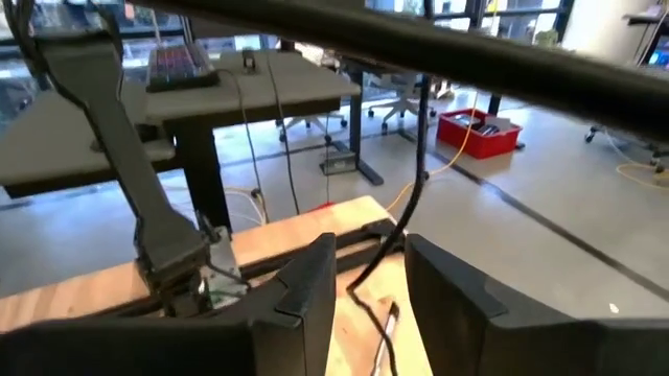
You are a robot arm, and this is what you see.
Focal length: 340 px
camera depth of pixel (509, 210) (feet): 6.7
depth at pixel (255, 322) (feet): 0.1
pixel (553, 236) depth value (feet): 6.0
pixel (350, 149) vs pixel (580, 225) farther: pixel (350, 149)
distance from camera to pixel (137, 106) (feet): 2.6
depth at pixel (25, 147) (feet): 2.2
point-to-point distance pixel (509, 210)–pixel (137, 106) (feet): 6.5
